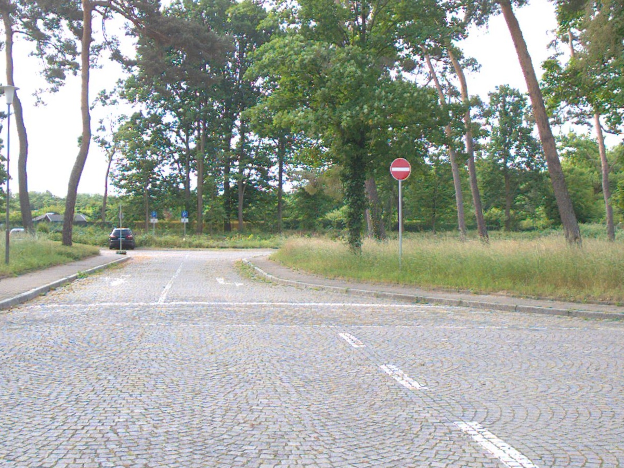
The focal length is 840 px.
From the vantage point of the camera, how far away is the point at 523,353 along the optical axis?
10730mm

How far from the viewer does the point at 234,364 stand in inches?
374

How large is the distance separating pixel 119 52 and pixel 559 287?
3036 centimetres

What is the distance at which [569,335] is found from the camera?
12653 millimetres

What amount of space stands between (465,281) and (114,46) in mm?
28960

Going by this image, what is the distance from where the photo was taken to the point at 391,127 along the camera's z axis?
28.0 metres

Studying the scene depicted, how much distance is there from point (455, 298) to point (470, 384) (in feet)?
35.7

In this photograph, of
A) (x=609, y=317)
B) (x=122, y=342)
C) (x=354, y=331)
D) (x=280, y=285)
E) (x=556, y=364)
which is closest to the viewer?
(x=556, y=364)

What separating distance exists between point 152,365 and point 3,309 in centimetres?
870

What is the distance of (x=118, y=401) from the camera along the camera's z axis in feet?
23.9

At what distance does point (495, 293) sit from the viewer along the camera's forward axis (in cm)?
1988

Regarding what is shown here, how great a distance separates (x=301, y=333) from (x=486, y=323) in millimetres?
3602

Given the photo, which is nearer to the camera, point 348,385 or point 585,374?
point 348,385

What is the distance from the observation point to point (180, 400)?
7397mm

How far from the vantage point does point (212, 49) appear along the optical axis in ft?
140

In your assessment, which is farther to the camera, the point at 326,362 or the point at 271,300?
the point at 271,300

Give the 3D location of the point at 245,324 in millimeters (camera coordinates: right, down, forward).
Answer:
(-1063, 1381, 13463)

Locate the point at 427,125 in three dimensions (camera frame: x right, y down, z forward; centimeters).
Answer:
(369, -329, 2686)

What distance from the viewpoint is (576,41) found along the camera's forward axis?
20.1 metres

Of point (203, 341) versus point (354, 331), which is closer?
point (203, 341)

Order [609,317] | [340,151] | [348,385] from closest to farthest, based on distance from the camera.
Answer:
[348,385] → [609,317] → [340,151]

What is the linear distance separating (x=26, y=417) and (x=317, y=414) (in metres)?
2.35

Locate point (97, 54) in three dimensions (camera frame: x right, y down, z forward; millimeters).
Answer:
(-11309, -8995, 43903)
